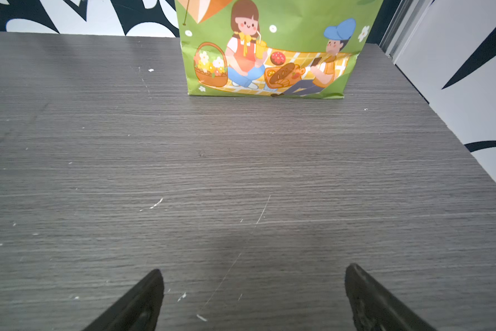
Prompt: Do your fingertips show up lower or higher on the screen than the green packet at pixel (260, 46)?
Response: lower

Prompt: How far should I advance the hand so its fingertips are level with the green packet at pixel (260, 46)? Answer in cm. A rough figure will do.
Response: 17

